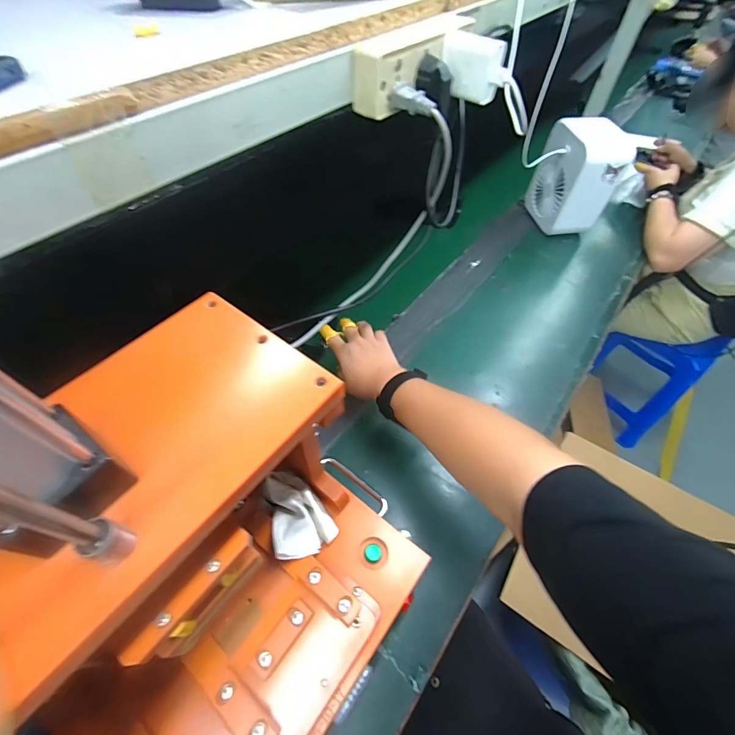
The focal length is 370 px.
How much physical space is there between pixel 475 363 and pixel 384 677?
467mm

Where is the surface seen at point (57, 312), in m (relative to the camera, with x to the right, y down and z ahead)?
(-0.639, -0.114, 0.754)

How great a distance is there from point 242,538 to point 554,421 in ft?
1.789

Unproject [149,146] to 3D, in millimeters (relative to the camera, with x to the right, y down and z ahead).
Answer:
(-139, -142, 234)

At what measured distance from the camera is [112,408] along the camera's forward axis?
199 mm

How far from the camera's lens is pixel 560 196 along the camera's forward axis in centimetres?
84.6

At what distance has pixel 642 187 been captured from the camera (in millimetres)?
1038

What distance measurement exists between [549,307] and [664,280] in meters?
0.517

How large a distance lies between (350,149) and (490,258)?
465 mm

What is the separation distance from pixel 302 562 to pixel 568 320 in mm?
687

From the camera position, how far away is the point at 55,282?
74.2cm

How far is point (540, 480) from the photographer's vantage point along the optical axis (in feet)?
0.985

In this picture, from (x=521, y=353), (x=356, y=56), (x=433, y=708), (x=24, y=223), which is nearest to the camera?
(x=24, y=223)

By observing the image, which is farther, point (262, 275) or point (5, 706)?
point (262, 275)

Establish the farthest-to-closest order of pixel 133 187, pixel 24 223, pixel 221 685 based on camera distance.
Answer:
pixel 221 685, pixel 133 187, pixel 24 223

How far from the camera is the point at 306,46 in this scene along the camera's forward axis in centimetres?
29.2

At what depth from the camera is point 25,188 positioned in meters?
0.195

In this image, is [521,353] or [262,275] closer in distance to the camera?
[521,353]

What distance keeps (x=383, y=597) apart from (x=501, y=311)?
1.937ft

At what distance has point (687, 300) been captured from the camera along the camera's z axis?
101.1 centimetres

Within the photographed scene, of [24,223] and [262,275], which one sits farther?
[262,275]

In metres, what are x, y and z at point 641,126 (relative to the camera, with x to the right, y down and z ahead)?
(1.086, -0.956, 1.445)

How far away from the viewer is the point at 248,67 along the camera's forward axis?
0.870 ft
